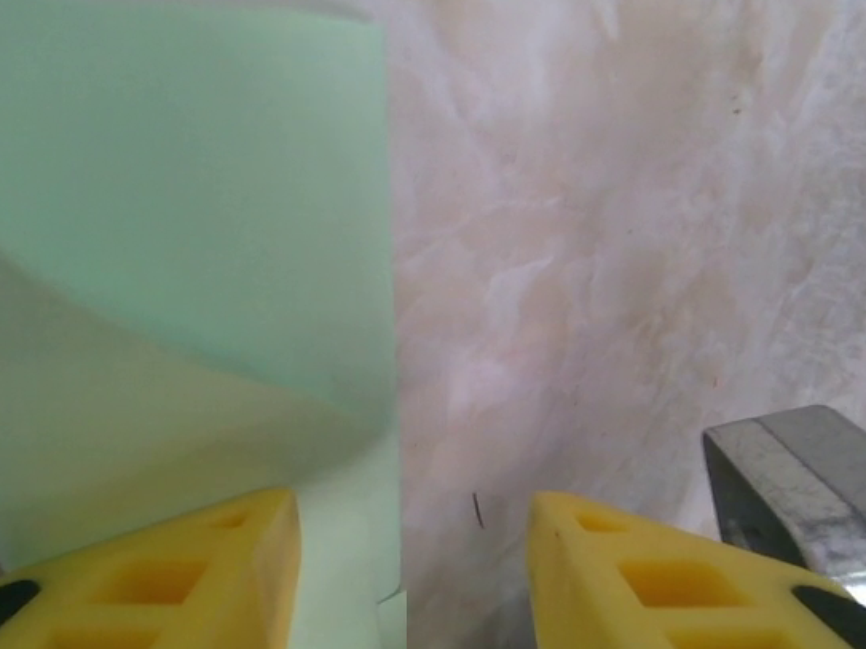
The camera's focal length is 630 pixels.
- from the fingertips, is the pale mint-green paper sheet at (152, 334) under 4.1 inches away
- yes
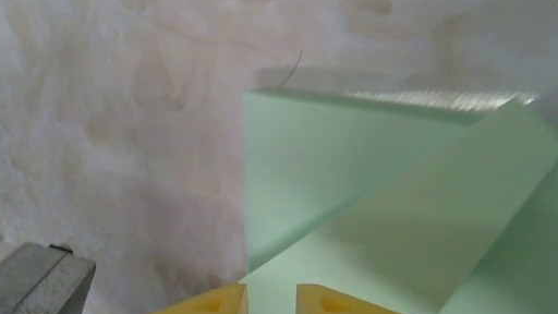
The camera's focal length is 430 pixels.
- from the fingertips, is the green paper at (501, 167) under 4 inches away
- yes
